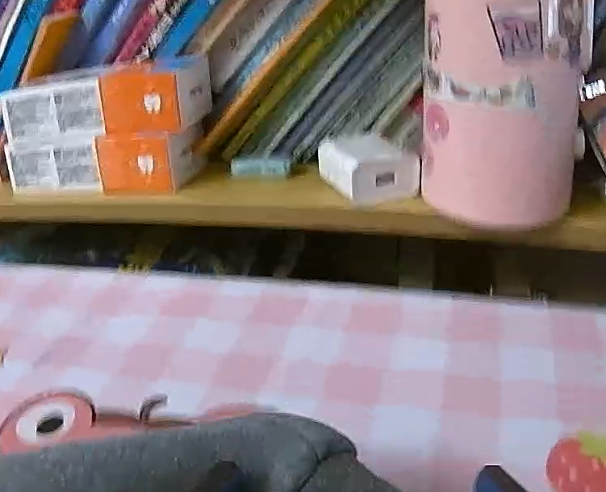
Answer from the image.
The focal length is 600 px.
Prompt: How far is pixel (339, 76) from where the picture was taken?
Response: approximately 37.4 cm

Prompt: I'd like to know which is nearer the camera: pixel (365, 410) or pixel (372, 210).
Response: pixel (365, 410)

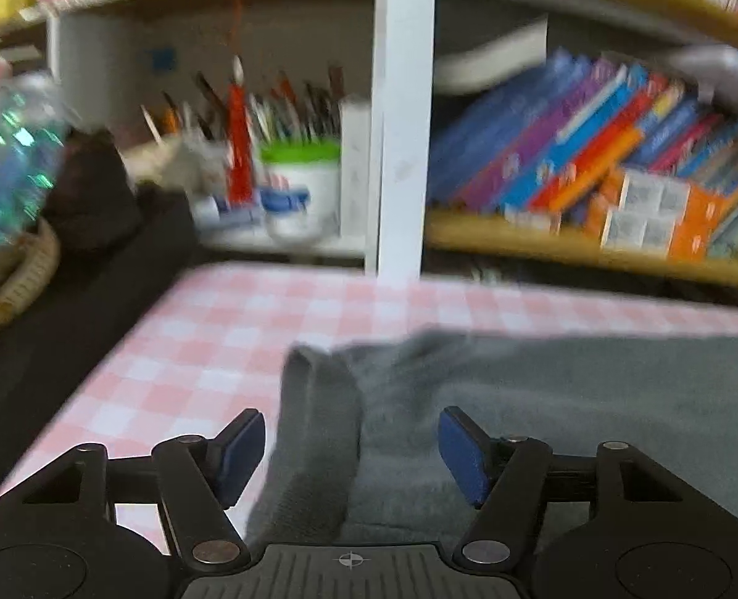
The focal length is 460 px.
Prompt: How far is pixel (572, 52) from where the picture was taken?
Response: approximately 44.8 cm

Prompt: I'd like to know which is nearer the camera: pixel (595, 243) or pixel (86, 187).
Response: pixel (86, 187)

